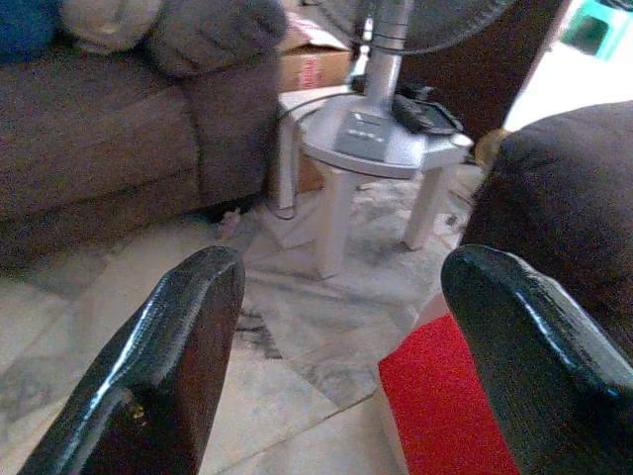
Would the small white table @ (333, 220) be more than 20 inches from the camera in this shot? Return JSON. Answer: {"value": true}
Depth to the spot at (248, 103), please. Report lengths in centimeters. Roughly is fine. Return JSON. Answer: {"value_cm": 89}
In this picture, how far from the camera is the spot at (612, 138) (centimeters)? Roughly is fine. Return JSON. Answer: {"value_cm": 48}
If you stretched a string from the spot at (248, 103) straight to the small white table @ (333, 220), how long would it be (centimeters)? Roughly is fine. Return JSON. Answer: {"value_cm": 32}
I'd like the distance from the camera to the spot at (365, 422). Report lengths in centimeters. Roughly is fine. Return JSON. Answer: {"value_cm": 79}
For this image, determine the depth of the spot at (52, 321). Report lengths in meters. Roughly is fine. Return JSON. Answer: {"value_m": 0.86}
